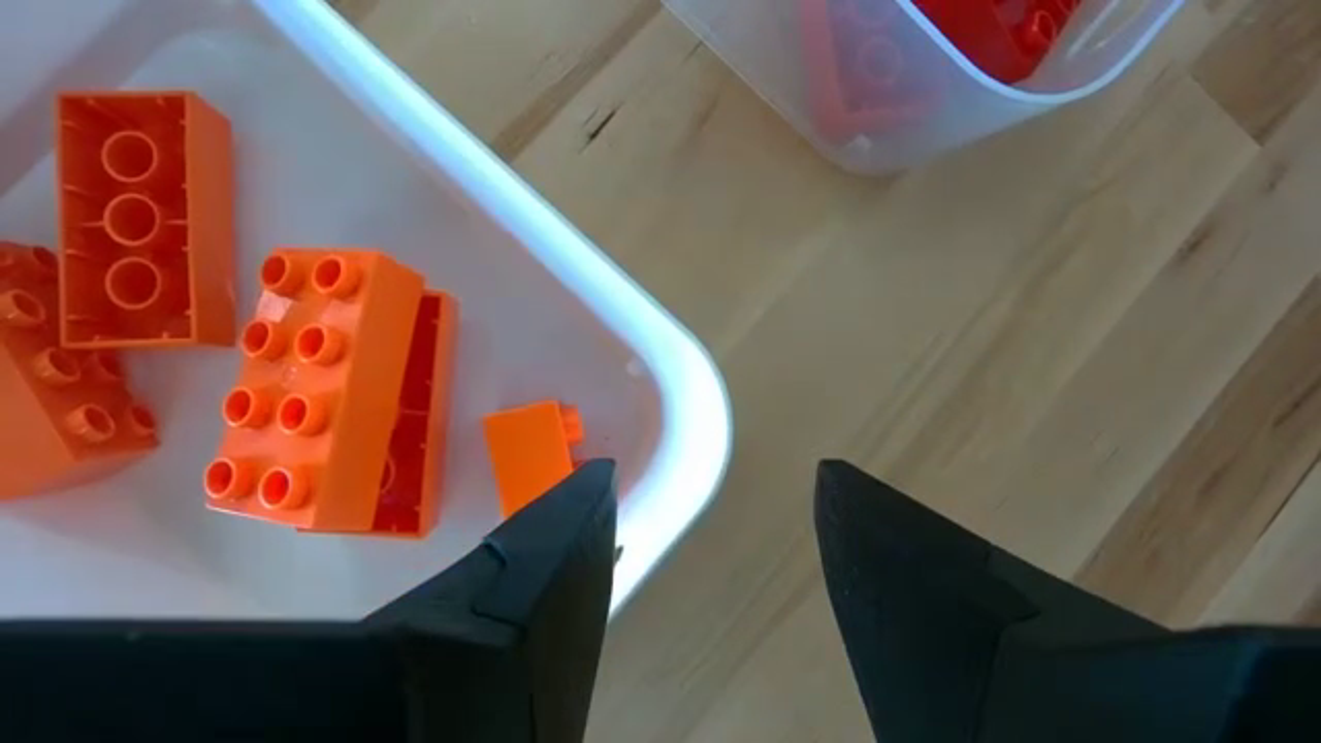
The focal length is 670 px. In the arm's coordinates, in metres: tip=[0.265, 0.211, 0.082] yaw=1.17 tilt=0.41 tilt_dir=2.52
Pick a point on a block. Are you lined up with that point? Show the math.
Block: at (145, 147)
Spot straight below the gripper: (672, 457)
Offset right in the image ≈ -0.138 m
Offset up in the image ≈ 0.082 m
Image right, in the arm's axes = (cos(yaw), sin(yaw)) = (cos(1.17), sin(1.17)) = (0.390, 0.921)
Image up, in the arm's axes = (-sin(yaw), cos(yaw)) = (-0.921, 0.390)
Move = offset right × image right + offset up × image up = -0.138 × (0.390, 0.921) + 0.082 × (-0.921, 0.390) = (-0.129, -0.095) m
New position = tip + move = (0.265, 0.211) + (-0.129, -0.095) = (0.136, 0.116) m
Length of the move = √((-0.129)² + (-0.095)²) = 0.160 m
Lined up (within 0.02 m)? 0.160 ≥ 0.02, so no
